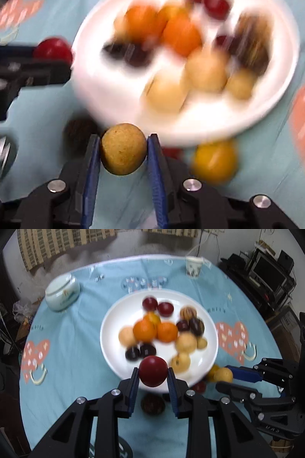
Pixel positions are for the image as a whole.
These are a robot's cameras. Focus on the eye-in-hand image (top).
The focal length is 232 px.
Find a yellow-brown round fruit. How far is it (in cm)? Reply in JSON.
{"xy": [123, 149], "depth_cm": 10.9}
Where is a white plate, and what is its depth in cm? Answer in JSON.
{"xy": [279, 78], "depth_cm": 17.7}
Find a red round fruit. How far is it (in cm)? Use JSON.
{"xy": [53, 50], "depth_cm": 16.1}
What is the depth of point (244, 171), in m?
0.167
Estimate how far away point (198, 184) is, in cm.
7.7
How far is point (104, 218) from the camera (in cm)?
18.0
